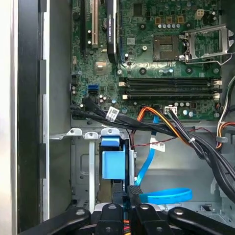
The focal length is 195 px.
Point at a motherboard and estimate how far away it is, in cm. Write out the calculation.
Position in the image: (152, 54)
Edge pixels: (72, 60), (212, 60)
Apparent size = 212 - 72 = 140 px
Actual size ≈ 22.6 cm
Distance from the camera = focal length × actual size / apparent size = 195 × 22.6 / 140 = 31.5 cm
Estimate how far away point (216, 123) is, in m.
0.318
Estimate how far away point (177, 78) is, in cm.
31.1
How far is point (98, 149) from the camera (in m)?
0.190
